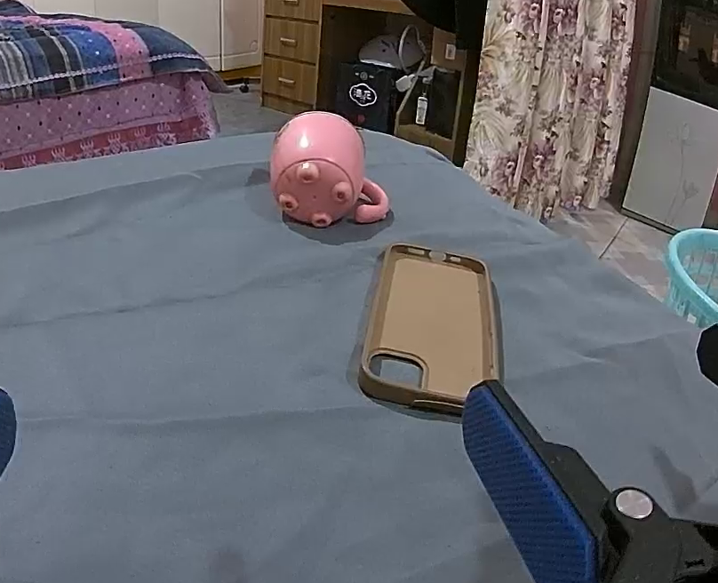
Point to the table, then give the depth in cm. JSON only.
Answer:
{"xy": [147, 364], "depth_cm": 26.8}

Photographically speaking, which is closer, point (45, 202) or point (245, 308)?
point (245, 308)

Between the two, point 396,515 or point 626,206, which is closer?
point 396,515

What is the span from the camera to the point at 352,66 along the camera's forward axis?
91.33 inches

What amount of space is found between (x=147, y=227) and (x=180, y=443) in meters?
0.21

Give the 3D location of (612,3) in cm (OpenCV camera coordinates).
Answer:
(83.7, -83.6, 140.1)

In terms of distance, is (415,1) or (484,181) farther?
(415,1)

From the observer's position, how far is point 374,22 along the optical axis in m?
2.35

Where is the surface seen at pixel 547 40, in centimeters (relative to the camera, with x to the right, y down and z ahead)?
(50.4, -60.1, 122.4)

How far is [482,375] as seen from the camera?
0.30 m

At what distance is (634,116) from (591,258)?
6.092 feet

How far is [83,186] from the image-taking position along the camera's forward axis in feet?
1.38

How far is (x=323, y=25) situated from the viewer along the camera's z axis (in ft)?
7.39

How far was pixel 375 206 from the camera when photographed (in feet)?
1.46

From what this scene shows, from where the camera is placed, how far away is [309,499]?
219 millimetres

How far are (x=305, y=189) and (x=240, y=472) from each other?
0.776 ft

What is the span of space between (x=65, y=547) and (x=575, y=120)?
165.8 centimetres

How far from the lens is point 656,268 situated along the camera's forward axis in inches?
63.01
